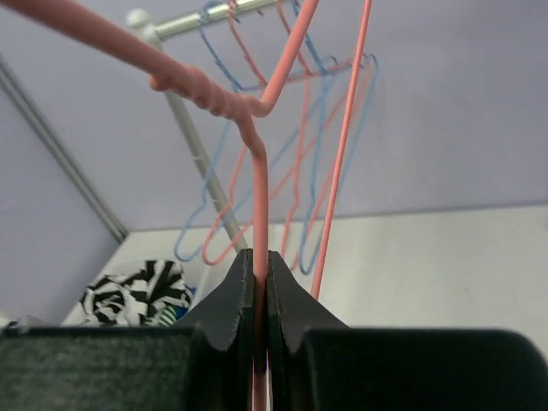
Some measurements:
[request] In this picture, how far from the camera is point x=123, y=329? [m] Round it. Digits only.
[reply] 0.03
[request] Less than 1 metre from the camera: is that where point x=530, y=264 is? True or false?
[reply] True.
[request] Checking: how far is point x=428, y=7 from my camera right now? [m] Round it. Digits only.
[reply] 0.58
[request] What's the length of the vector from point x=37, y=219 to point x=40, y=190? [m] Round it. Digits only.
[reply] 0.07
